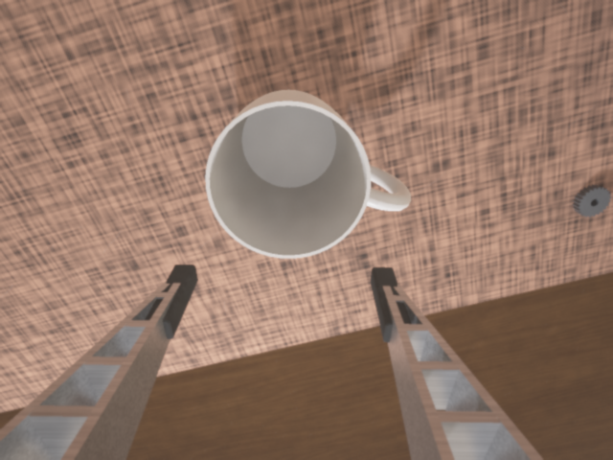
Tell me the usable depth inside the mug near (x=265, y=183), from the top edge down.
9.5 centimetres.
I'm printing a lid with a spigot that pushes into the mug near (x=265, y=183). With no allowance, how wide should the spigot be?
7.7 centimetres.
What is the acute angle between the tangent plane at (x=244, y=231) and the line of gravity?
0 degrees.
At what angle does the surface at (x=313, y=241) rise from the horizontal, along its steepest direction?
90 degrees.
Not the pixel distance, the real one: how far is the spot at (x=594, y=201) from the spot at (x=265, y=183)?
26.7 centimetres.
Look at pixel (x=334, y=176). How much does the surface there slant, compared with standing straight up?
4 degrees.
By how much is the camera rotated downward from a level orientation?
63 degrees.
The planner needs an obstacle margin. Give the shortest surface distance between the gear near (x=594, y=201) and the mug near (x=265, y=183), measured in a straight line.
16.5 centimetres.
